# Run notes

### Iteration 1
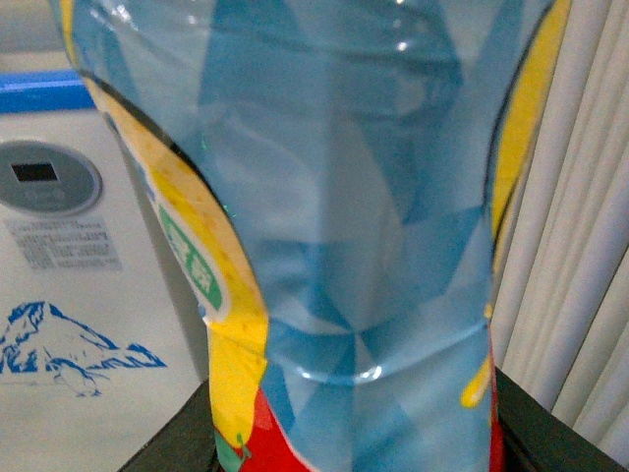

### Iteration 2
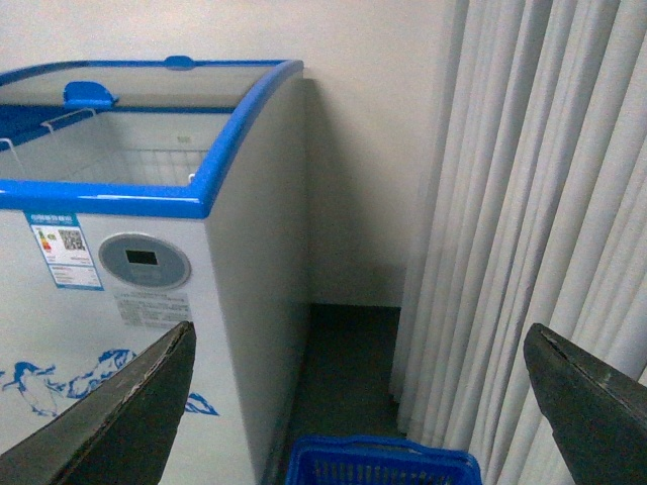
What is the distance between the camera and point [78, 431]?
64 millimeters from the camera.

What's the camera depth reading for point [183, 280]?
526 millimeters or so.

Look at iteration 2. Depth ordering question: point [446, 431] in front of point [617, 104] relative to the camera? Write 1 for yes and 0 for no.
0

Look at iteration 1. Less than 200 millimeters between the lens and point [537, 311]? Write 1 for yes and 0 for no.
0

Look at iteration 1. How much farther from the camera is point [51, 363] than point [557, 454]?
483 millimeters.

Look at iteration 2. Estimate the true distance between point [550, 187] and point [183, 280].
The distance is about 457 millimeters.

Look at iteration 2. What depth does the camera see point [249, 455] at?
About 711 millimeters from the camera.

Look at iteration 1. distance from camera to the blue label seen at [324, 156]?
About 58 millimeters.

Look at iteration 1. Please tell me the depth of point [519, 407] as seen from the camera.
It's roughly 73 millimeters from the lens.

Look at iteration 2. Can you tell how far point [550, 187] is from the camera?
Point [550, 187] sits about 445 millimeters away.

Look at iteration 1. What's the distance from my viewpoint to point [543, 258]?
Point [543, 258] sits about 448 millimeters away.

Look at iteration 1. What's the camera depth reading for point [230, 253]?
Maybe 66 millimeters.

